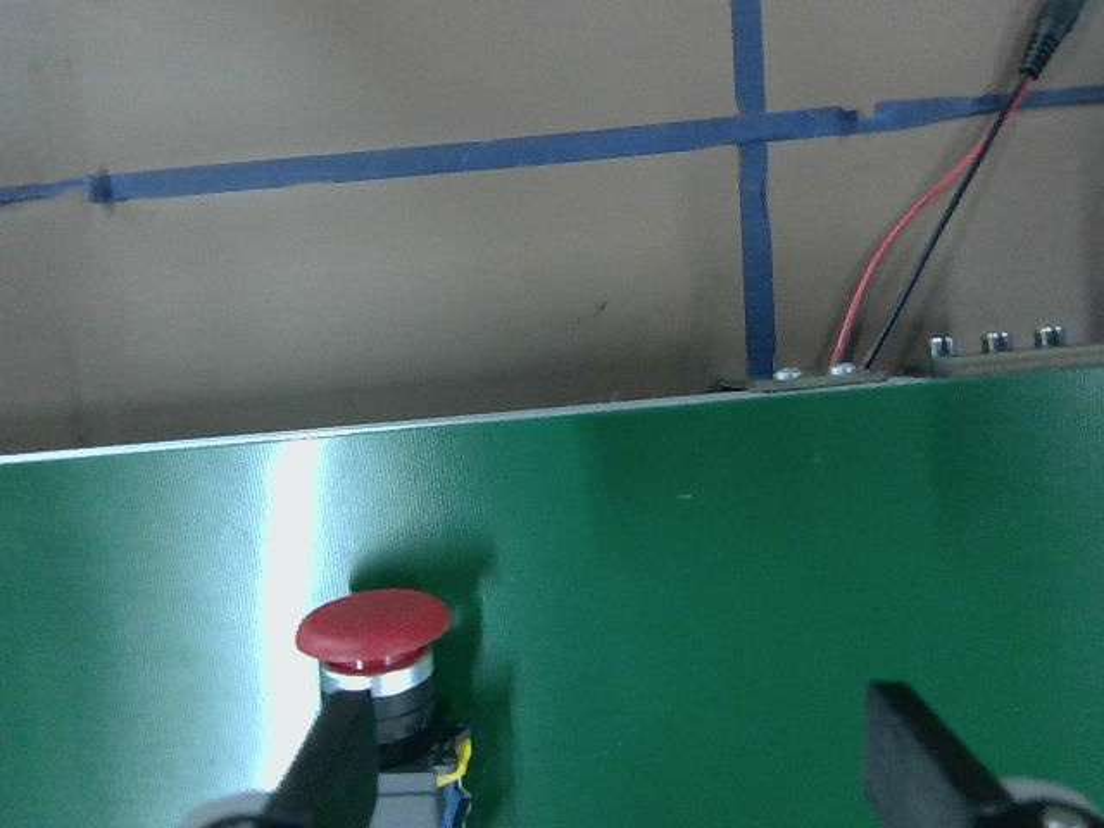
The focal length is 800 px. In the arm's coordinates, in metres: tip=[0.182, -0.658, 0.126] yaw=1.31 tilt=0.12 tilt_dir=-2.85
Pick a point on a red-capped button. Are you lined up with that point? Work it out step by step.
Red-capped button: at (382, 628)
Going straight down, the gripper lands at: (615, 628)
Gap right in the image ≈ -0.059 m
Gap up in the image ≈ 0.005 m
Image right, in the arm's axes = (cos(yaw), sin(yaw)) = (cos(1.31), sin(1.31)) = (0.258, 0.966)
Image up, in the arm's axes = (-sin(yaw), cos(yaw)) = (-0.966, 0.258)
Move = gap right × image right + gap up × image up = -0.059 × (0.258, 0.966) + 0.005 × (-0.966, 0.258) = (-0.020, -0.056) m
New position = tip + move = (0.182, -0.658) + (-0.020, -0.056) = (0.162, -0.714) m
Distance to move = √((-0.020)² + (-0.056)²) = 0.059 m
Lined up (within 0.02 m)? 0.059 ≥ 0.02, so no
